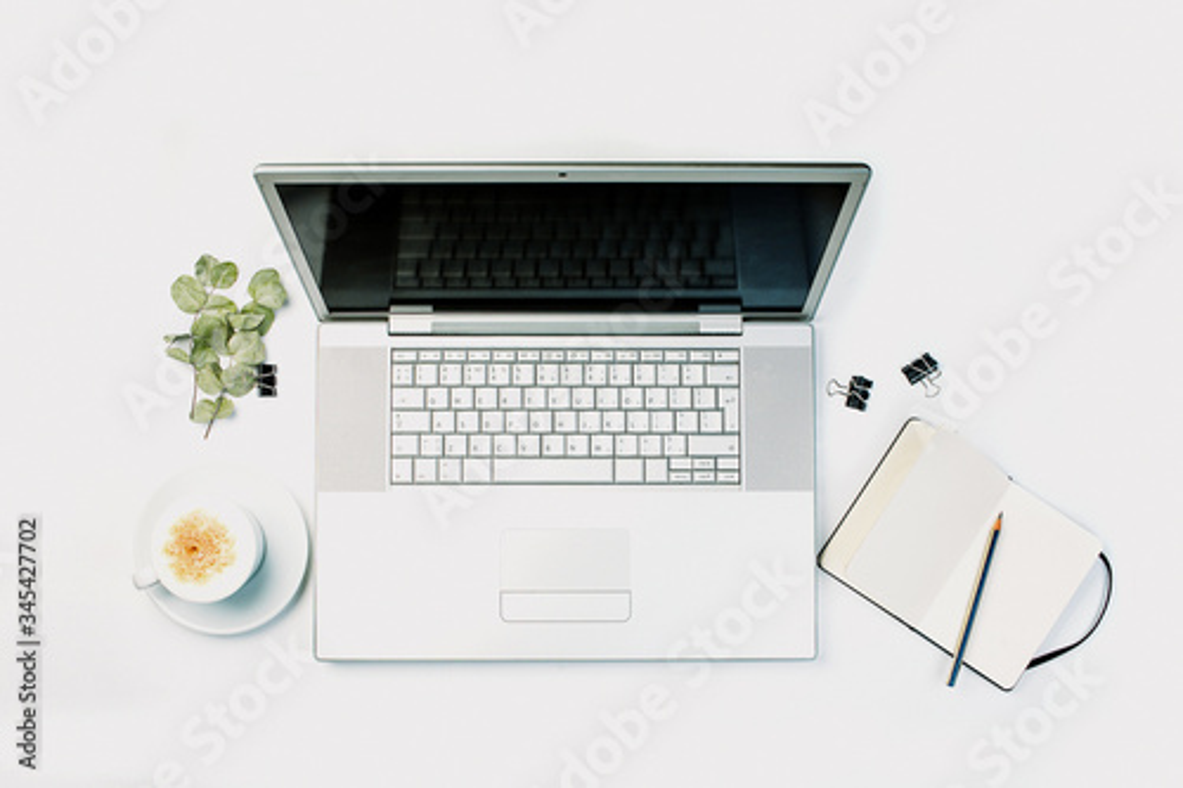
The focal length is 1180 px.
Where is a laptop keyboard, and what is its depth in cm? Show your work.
Pixel: (566, 417)
Opposite edges: (391, 417), (739, 417)
Size in pixels = 739 − 391 = 348 px
Physical size ≈ 27.2 cm
Depth = focal length × physical size / size in pixels = 1180 × 27.2 / 348 = 92.2 cm
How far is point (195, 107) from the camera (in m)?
0.960
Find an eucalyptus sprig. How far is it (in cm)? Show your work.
Pixel: (223, 334)
Opposite edges: (207, 436), (233, 263)
Size in pixels = √((233 − 207)² + (436 − 263)²) = 175 px
Physical size ≈ 13.9 cm
Depth = focal length × physical size / size in pixels = 1180 × 13.9 / 175 = 93.7 cm
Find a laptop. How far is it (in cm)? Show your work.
Pixel: (564, 405)
Opposite edges: (318, 410), (815, 391)
Size in pixels = √((815 − 318)² + (410 − 391)²) = 497 px
Physical size ≈ 38.9 cm
Depth = focal length × physical size / size in pixels = 1180 × 38.9 / 497 = 92.4 cm
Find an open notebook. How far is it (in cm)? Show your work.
Pixel: (947, 547)
Opposite edges: (867, 486), (1058, 616)
Size in pixels = √((1058 − 867)² + (616 − 486)²) = 231 px
Physical size ≈ 18.4 cm
Depth = focal length × physical size / size in pixels = 1180 × 18.4 / 231 = 94.0 cm
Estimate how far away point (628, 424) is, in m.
0.928
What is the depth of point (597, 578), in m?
0.929
